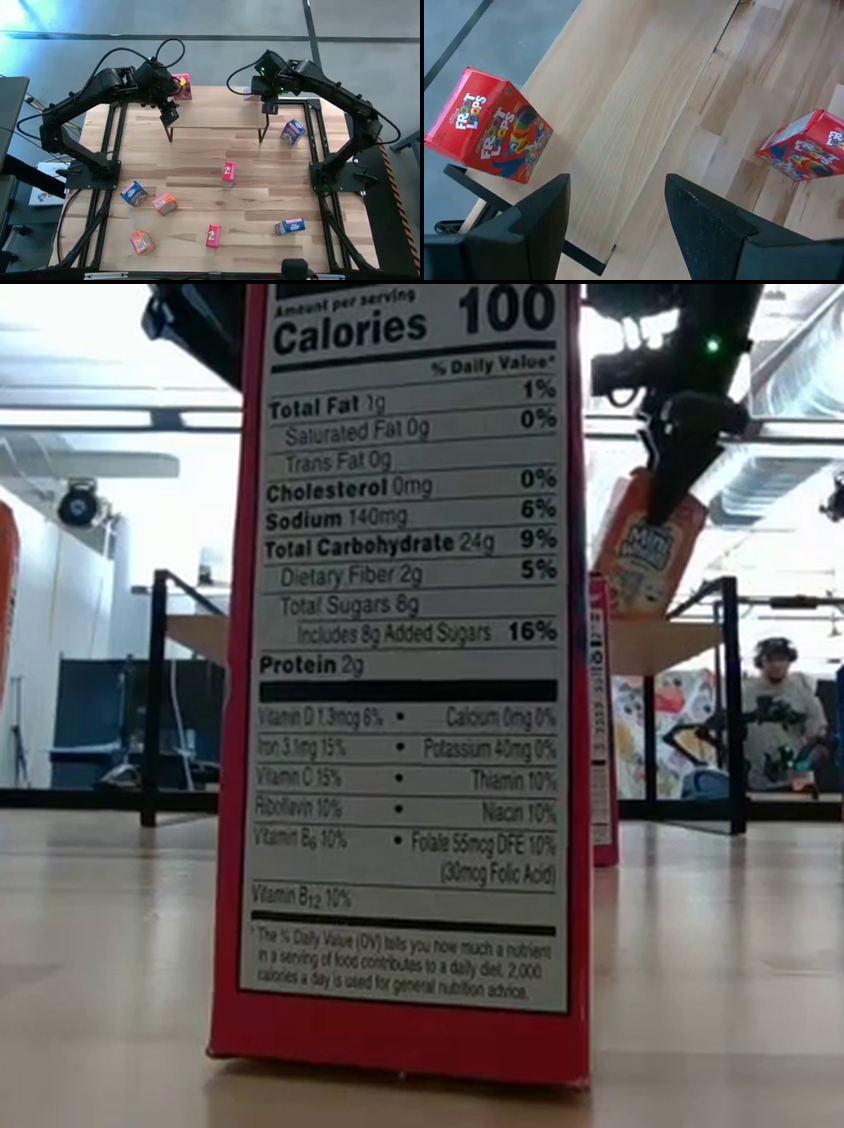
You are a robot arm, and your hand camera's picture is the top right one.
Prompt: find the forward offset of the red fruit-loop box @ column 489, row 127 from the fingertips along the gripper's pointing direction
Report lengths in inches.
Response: Looks like 4 in.

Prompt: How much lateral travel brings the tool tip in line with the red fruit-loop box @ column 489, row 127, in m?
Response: Probably 0.09 m left.

